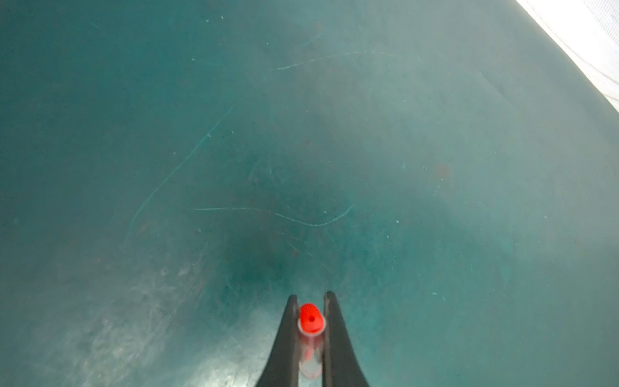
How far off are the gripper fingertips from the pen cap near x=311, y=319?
1.9 centimeters

